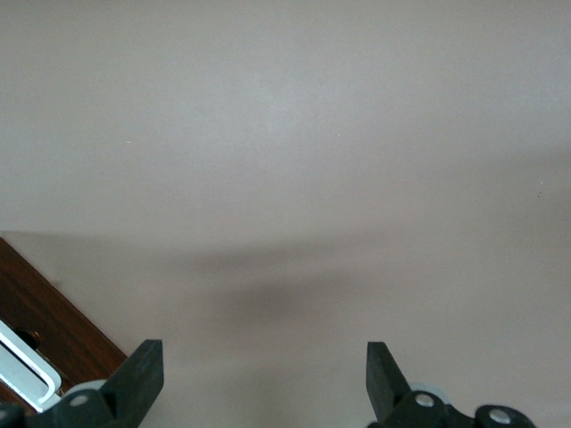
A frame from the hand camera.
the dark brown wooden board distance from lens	0.543 metres
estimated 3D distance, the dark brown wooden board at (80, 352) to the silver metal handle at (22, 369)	0.116 metres
